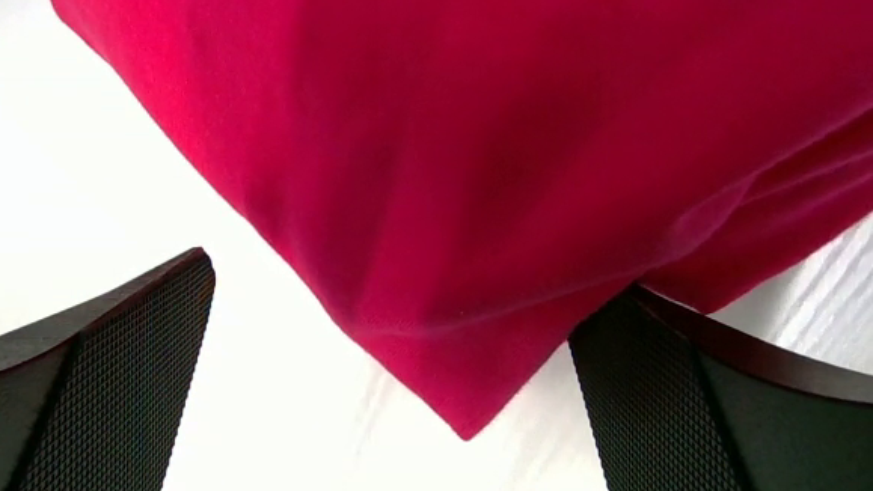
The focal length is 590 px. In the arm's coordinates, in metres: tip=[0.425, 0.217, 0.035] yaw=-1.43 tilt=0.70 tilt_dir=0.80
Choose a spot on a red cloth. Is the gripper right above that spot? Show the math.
Red cloth: at (502, 79)
Spot straight below the gripper: (381, 263)
Error right in the picture ≈ 0.032 m
Error up in the picture ≈ 0.051 m
Picture right, in the arm's axes = (cos(yaw), sin(yaw)) = (cos(-1.43), sin(-1.43)) = (0.140, -0.990)
Picture up, in the arm's axes = (-sin(yaw), cos(yaw)) = (0.990, 0.140)
Move = error right × picture right + error up × picture up = 0.032 × (0.140, -0.990) + 0.051 × (0.990, 0.140) = (0.055, -0.025) m
Target = tip + move = (0.425, 0.217) + (0.055, -0.025) = (0.480, 0.192) m
Distance to move = √(0.055² + (-0.025)²) = 0.060 m
Lined up (within 0.02 m)? 0.060 ≥ 0.02, so no
